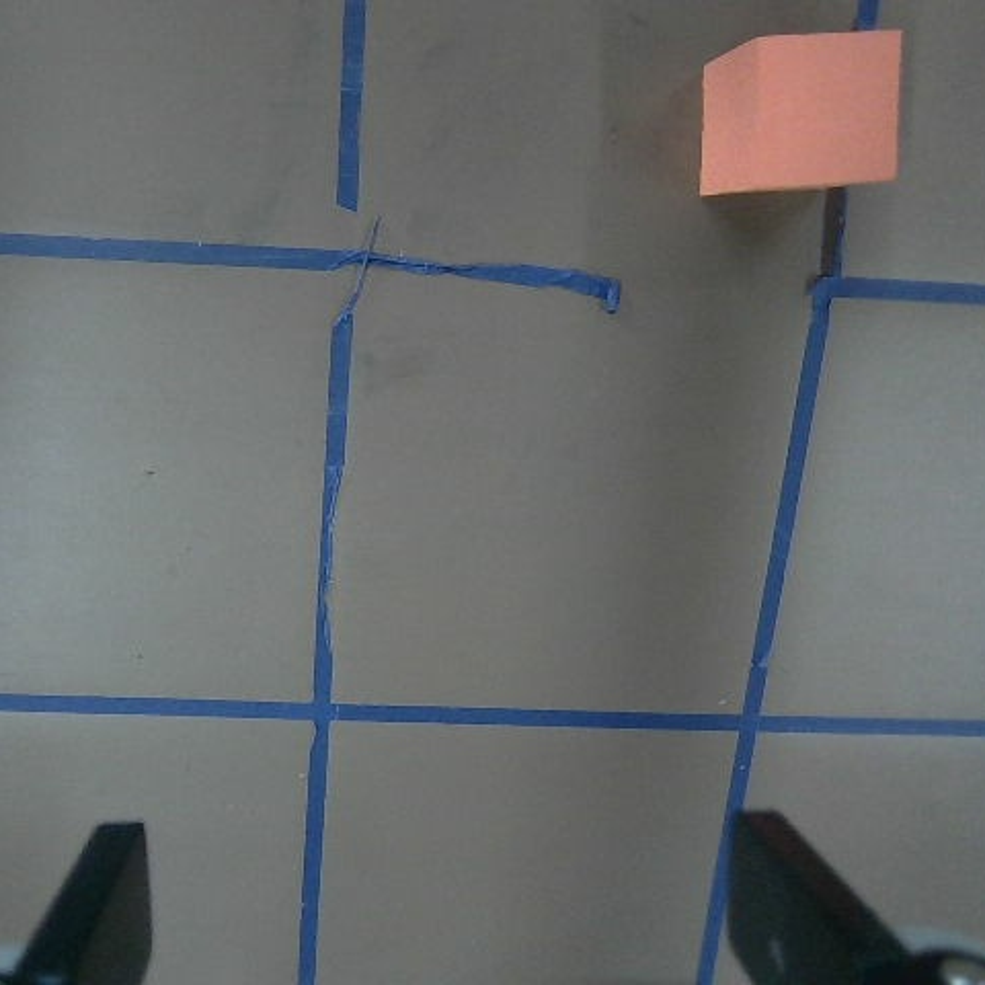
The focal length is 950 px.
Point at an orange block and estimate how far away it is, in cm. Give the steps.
Position in the image: (801, 107)
Opposite edges: (705, 116), (898, 107)
Size in the image = sqrt((898 - 705)**2 + (116 - 107)**2) = 193 px
Physical size ~ 8.0 cm
Depth = focal length * physical size / size in the image = 950 * 8.0 / 193 = 39.4 cm
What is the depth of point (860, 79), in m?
0.391
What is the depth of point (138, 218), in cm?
45.3
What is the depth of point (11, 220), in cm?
45.0
